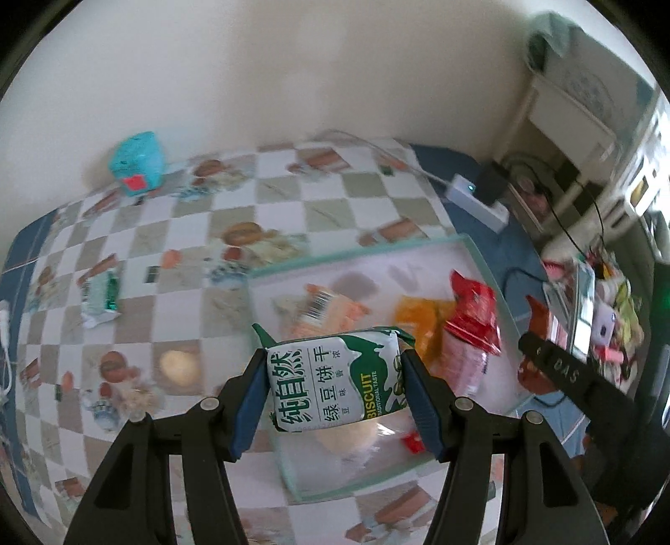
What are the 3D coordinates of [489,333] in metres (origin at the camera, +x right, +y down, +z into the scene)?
(0.153, 0.045, 0.218)

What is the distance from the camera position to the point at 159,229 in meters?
0.308

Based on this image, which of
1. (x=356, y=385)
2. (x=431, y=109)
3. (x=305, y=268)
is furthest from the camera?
(x=431, y=109)

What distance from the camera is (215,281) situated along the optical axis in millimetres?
282

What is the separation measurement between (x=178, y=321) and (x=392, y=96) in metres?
0.493

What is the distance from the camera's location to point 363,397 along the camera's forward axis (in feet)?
0.342

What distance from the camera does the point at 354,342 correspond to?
0.357 feet

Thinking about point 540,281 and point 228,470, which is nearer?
point 228,470

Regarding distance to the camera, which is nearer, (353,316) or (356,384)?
(356,384)

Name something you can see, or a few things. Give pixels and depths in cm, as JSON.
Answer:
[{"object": "tray", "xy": [433, 264], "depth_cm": 32.2}]

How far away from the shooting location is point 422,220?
356 millimetres

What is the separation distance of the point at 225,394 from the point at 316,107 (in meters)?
0.453

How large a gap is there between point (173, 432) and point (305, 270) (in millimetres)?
233

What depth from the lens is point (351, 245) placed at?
1.056ft

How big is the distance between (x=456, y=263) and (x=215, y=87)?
0.459 meters

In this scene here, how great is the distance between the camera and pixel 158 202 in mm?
332

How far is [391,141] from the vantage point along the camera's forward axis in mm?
439

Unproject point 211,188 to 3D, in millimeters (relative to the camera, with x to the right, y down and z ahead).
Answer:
(-193, -158, 351)
